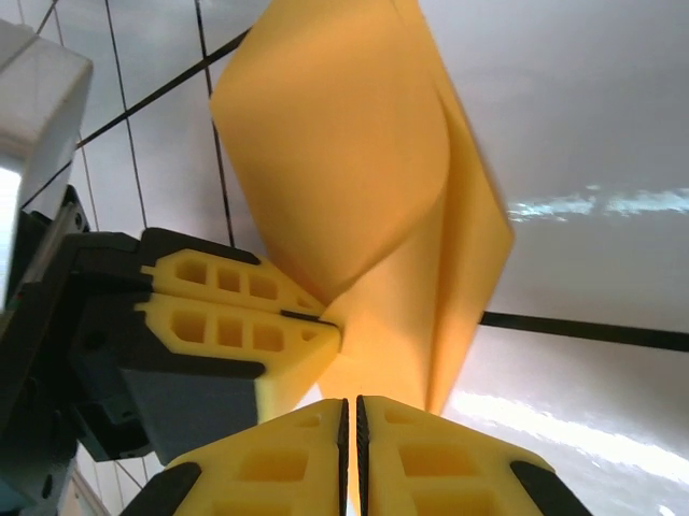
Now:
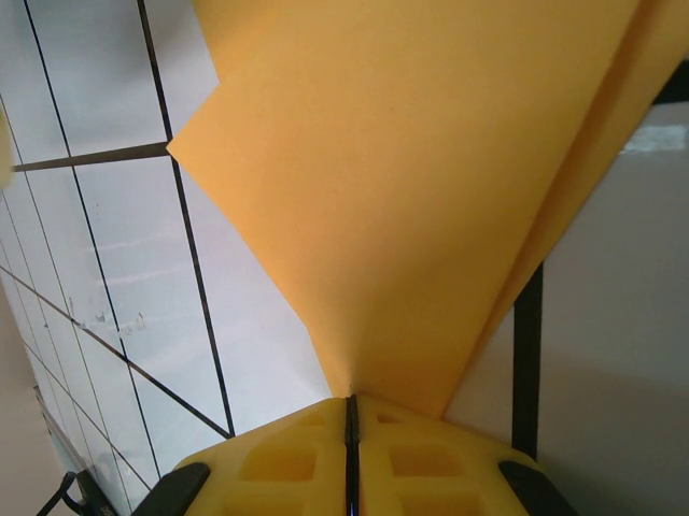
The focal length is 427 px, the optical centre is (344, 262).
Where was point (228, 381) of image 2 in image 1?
hidden
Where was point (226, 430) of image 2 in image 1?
hidden
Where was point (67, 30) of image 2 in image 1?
[168, 203]
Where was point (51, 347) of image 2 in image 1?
hidden
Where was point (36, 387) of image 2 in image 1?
hidden
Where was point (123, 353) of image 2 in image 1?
hidden
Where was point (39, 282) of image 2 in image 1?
hidden
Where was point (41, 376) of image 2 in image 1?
hidden
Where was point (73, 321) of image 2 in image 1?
hidden
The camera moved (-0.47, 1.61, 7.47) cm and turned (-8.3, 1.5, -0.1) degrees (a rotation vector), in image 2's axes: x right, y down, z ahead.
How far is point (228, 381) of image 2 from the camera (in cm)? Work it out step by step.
In image 1: hidden, so can't triangulate
Estimated depth ≈ 13.9 cm
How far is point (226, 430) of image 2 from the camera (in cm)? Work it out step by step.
In image 1: hidden, so can't triangulate
Estimated depth ≈ 15.2 cm
